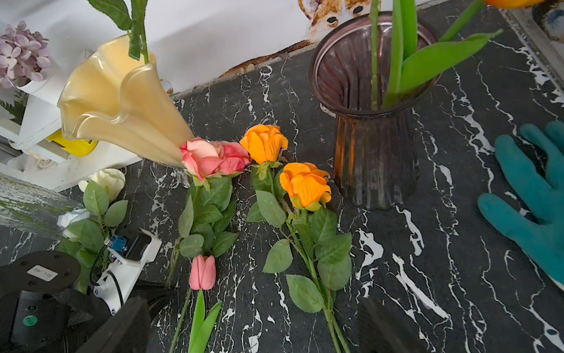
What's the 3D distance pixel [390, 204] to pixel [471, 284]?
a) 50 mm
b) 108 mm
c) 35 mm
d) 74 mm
b)
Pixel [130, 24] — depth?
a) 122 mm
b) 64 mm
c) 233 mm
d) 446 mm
c)
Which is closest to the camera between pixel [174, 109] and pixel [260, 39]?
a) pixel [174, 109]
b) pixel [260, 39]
a)
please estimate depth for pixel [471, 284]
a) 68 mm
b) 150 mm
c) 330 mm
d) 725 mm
c)
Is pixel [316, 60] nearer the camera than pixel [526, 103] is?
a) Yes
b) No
a)
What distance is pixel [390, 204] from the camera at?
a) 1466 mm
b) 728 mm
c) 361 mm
c)
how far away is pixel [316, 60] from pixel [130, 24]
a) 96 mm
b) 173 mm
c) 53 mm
b)
